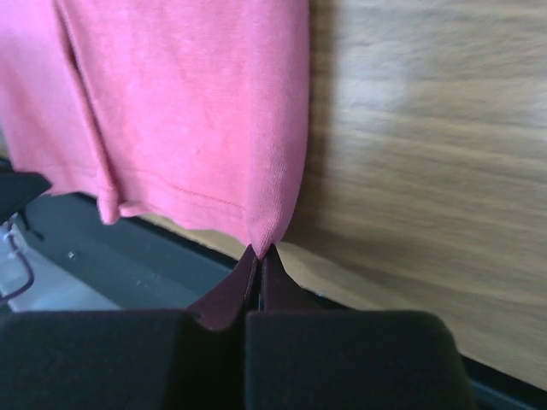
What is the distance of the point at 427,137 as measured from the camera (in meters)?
0.102

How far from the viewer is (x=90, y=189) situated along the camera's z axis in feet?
0.751

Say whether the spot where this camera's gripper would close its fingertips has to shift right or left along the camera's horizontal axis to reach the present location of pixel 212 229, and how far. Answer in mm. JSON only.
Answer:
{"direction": "left", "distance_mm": 26}

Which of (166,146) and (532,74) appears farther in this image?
(166,146)

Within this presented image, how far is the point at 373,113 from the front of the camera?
107 millimetres

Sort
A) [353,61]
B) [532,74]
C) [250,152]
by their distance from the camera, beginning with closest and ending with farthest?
[532,74] < [353,61] < [250,152]

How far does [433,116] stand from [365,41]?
1.18 inches

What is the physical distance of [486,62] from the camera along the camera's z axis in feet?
0.280

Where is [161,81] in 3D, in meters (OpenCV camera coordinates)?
(-0.050, -0.055, 0.146)

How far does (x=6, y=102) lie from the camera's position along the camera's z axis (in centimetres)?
21.5

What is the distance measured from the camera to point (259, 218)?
0.135 meters

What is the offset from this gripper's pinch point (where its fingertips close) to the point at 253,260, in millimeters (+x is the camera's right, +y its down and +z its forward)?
(-2, 0, -28)

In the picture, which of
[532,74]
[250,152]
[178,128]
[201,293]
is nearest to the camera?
[532,74]

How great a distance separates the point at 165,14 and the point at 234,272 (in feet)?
0.338

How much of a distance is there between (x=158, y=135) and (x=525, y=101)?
14.4 cm

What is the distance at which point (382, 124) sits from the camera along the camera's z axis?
107mm

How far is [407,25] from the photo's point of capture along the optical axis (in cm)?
9.1

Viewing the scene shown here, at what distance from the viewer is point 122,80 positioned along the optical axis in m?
0.160

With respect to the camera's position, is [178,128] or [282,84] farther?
[178,128]

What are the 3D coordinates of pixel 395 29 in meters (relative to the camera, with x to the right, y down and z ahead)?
(0.033, -0.050, 0.093)

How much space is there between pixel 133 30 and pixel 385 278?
0.488ft

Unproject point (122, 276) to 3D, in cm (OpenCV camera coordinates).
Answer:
(-13.5, 6.1, 29.4)

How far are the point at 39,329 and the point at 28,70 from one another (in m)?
0.227

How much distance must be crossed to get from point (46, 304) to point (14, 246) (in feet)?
0.376

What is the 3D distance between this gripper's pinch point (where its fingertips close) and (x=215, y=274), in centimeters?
7.0

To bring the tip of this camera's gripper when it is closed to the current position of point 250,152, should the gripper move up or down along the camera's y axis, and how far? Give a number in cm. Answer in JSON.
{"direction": "up", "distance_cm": 4.1}

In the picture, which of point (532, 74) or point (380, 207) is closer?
point (532, 74)
